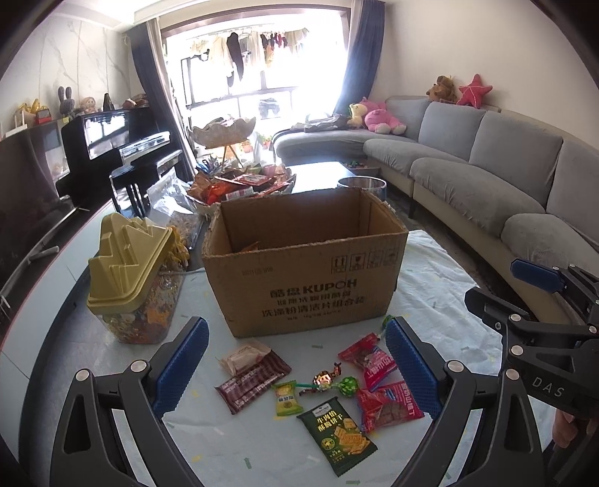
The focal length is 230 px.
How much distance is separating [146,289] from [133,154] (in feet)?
5.323

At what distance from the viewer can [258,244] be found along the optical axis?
37.1cm

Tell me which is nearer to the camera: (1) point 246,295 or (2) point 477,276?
(1) point 246,295

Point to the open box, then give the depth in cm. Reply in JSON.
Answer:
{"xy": [307, 262], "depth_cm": 23.9}

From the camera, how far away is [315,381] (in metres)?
0.242

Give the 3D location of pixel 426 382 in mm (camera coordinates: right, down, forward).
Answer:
(47, 47, 65)

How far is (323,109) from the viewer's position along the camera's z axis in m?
3.353

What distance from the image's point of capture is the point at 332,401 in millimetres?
221

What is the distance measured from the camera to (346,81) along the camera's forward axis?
6.797ft

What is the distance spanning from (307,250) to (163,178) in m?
0.495

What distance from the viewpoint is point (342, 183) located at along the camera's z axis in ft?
1.436

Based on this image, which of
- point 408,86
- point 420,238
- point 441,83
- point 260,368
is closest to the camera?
point 260,368

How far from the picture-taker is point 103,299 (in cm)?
24.4

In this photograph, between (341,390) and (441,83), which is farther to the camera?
(441,83)

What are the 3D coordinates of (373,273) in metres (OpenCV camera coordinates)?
(0.090, 0.022, 0.261)

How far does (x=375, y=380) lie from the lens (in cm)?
22.5

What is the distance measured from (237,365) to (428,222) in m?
1.438

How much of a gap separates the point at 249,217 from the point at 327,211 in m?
0.124
